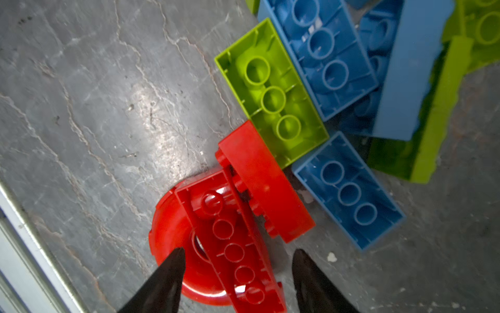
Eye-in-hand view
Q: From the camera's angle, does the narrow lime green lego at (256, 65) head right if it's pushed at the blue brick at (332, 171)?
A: yes
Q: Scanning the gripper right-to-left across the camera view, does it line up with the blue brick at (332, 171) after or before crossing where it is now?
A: before
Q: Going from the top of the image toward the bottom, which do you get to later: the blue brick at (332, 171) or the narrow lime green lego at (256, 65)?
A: the blue brick
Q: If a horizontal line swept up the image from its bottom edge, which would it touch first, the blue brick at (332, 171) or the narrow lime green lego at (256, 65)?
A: the blue brick
